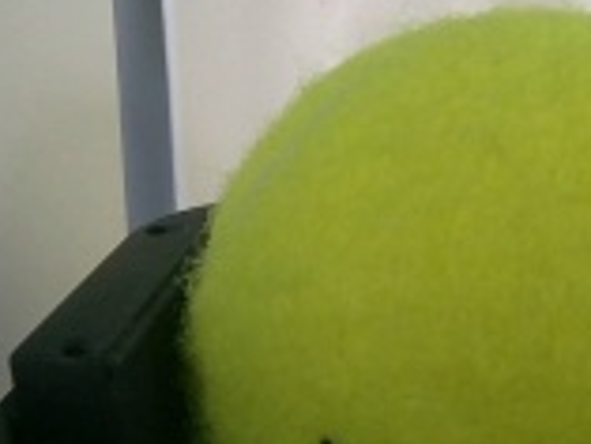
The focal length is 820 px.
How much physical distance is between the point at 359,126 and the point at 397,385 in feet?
0.076

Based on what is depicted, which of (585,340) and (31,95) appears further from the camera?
(31,95)

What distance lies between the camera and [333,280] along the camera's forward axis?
0.069m

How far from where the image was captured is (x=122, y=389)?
0.243ft

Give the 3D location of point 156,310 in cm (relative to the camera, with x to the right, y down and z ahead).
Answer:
(-1.3, 0.9, 8.2)

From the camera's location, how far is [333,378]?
68 mm

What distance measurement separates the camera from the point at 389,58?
0.077m

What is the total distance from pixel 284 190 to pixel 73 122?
0.057 metres

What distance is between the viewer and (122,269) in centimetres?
9.1

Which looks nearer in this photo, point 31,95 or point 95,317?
point 95,317

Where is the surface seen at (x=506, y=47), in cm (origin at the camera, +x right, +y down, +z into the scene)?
(1.9, -1.6, 7.3)

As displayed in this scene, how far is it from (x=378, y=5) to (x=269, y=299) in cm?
18.9

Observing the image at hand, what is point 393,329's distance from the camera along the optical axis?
66mm

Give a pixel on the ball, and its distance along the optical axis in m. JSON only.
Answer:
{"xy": [532, 348], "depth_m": 0.062}

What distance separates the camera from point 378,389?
6.6 centimetres

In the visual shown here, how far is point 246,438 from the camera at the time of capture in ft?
0.249

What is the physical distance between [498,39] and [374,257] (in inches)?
0.93
